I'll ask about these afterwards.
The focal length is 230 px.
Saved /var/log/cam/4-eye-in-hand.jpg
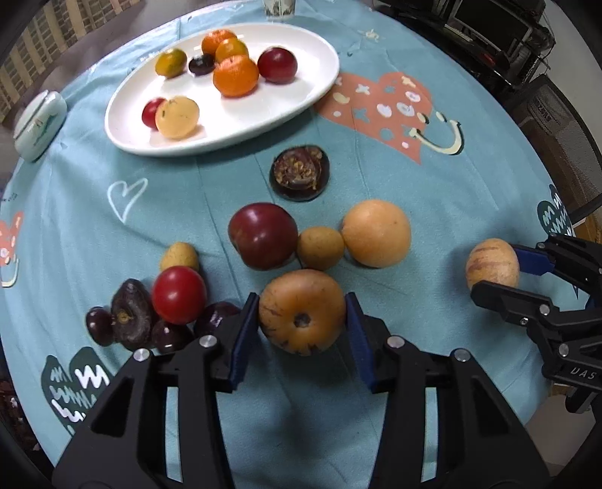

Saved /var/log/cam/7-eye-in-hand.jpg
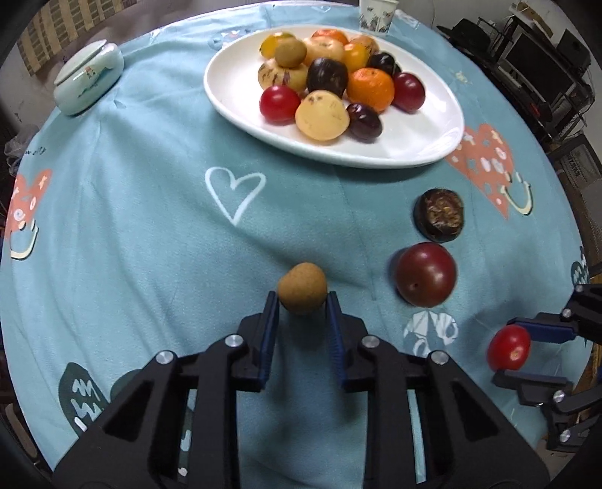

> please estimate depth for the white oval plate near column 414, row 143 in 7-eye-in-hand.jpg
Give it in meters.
0.173 m
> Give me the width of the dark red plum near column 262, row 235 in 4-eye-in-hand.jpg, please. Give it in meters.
0.036 m
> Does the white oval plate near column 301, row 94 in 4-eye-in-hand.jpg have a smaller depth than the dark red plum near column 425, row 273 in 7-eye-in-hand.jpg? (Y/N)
N
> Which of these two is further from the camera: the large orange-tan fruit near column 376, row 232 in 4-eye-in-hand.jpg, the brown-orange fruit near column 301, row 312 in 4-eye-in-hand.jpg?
The large orange-tan fruit
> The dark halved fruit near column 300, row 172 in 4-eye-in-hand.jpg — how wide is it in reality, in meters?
0.040 m
